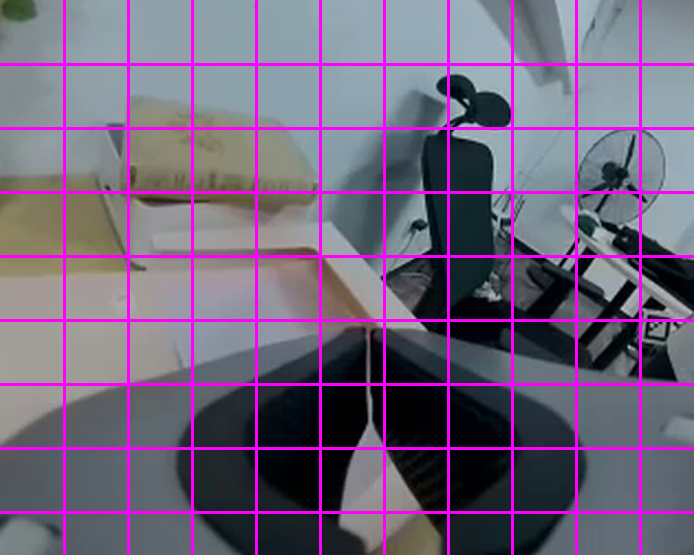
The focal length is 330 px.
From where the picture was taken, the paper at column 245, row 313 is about 396mm away.
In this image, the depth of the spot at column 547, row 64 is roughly 1579mm.
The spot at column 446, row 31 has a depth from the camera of 748mm.
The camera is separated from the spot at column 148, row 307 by 347mm.
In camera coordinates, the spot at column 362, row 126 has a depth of 798mm.
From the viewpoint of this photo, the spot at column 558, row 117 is 2271mm away.
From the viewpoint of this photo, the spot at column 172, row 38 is 358mm away.
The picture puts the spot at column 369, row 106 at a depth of 761mm.
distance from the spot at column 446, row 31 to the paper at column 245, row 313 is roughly 911mm
